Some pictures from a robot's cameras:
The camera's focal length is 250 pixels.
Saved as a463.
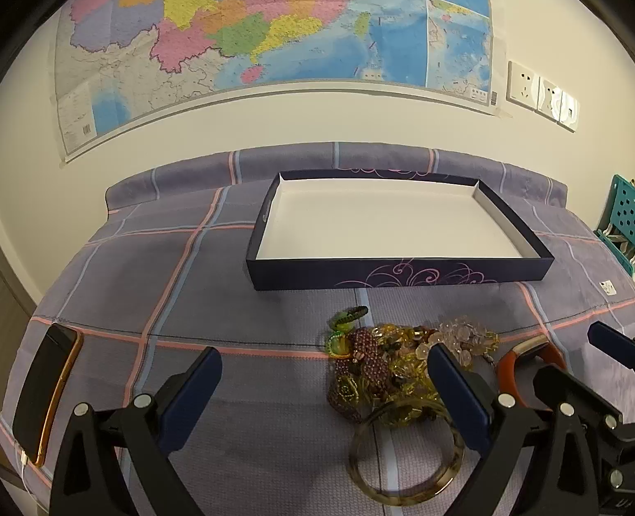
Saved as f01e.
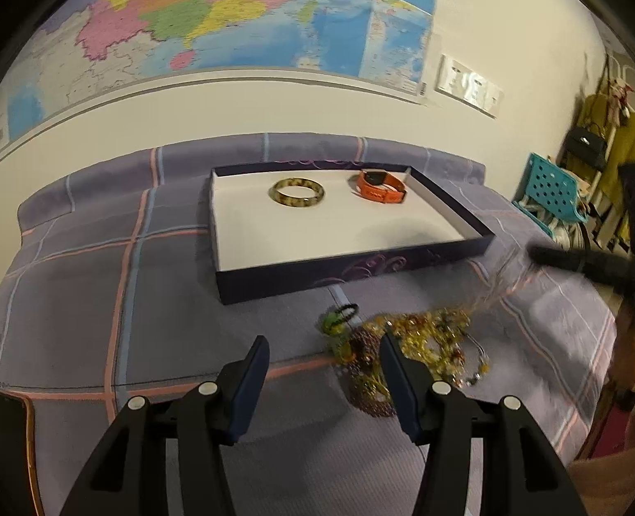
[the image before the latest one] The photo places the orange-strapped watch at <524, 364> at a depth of 129 mm.
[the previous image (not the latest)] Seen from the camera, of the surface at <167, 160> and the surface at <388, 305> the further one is the surface at <167, 160>.
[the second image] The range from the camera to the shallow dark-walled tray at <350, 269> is 190 mm.
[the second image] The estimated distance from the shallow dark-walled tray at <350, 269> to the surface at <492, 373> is 142 mm.
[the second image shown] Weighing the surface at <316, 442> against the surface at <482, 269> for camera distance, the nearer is the surface at <316, 442>.
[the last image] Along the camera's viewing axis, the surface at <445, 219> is 317 mm out.
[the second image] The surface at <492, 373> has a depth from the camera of 145 mm.
